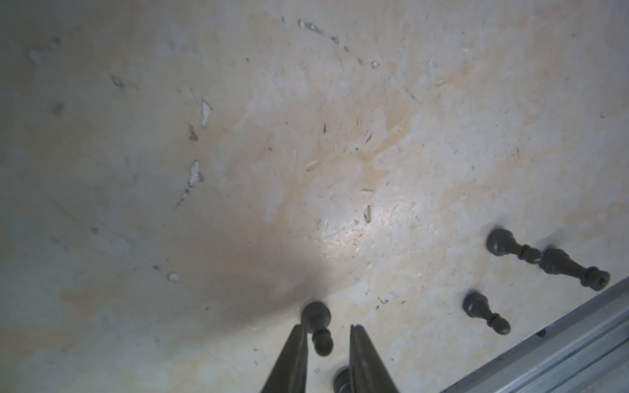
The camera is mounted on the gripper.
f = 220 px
Input: Which object has the greater depth, the black pawn at <316, 316> or point <97, 65>?
Output: The black pawn at <316, 316>
Input: I want to know how far the aluminium rail at <561, 357> is from the camera. (in cm)
Output: Approximately 18.3 centimeters
Input: Could you check if point <91, 97> is closer to the camera than 5 centimeters? Reply YES or NO.
Output: NO
Input: distance from camera to point <181, 290> (cm)?
Output: Approximately 9.3 centimeters
Input: Along the viewing direction, how far away is point <304, 107> (cm)?
Output: Approximately 8.7 centimeters
Input: What's the distance from my viewpoint to point <370, 320> (cm)?
Output: Approximately 12.3 centimeters
Input: Compute the depth of point <239, 348> in camera coordinates. (in cm)
Output: Approximately 10.7 centimeters
Input: what's the real distance the aluminium rail at <561, 357> to the black pawn at <316, 316>
(in cm)
Output: Approximately 22.8 centimeters
